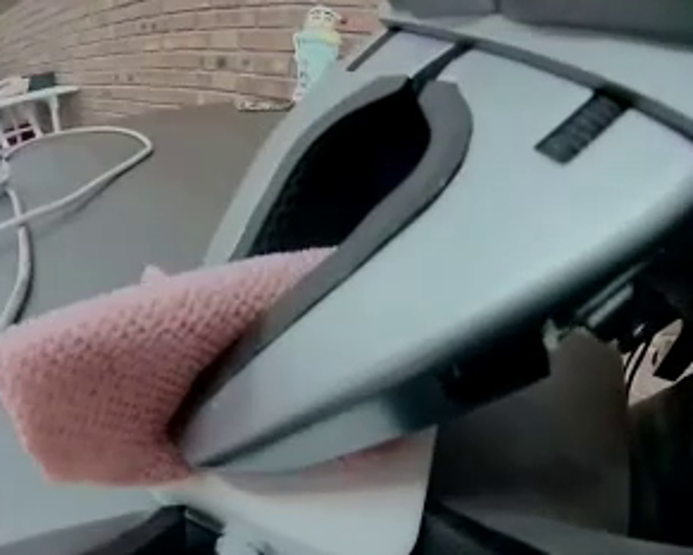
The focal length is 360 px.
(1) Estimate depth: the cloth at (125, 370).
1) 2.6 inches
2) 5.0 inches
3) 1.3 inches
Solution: 1
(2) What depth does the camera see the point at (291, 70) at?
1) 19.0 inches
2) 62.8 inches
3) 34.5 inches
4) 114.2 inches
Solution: 3
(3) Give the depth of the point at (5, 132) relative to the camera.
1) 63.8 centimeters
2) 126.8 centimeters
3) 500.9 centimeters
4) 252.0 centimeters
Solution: 2
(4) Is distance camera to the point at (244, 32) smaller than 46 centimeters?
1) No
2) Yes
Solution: 1
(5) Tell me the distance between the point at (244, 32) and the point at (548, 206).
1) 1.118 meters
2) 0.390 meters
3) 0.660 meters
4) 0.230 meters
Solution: 1
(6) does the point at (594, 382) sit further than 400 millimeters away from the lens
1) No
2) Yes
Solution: 1
